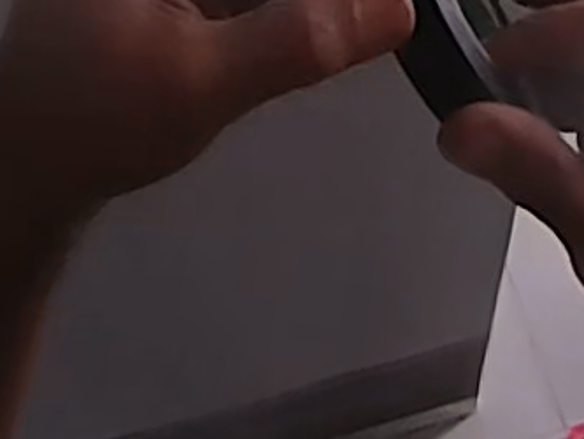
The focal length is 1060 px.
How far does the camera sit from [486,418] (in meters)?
1.55

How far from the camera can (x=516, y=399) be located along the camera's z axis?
5.076ft

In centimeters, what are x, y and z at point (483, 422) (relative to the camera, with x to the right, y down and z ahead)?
(28.4, 30.2, 155.1)

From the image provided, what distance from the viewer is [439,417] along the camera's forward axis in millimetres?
1546

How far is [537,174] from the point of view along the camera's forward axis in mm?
287

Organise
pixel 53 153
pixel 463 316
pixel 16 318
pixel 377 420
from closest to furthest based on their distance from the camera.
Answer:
pixel 53 153 < pixel 16 318 < pixel 463 316 < pixel 377 420

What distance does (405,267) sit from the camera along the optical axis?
3.743ft

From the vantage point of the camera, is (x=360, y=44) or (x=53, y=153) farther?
(x=53, y=153)

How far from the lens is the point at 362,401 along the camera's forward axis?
1516mm

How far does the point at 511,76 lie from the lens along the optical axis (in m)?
0.31

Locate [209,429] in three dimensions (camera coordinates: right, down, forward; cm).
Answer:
(-11.6, 29.8, 150.8)

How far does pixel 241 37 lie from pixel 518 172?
8.4cm

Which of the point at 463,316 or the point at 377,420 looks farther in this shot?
the point at 377,420

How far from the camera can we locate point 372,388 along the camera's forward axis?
1474mm

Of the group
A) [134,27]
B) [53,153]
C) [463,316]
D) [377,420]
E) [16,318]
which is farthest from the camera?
[377,420]

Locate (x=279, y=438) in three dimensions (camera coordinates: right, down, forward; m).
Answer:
(-0.017, 0.312, 1.508)

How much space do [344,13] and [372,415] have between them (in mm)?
1304

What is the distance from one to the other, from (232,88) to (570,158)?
0.10 meters

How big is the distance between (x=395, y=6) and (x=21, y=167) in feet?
0.38

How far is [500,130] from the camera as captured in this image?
279 mm

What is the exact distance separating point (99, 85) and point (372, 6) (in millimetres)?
75

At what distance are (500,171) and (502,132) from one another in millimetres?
11

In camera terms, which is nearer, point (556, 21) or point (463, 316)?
point (556, 21)
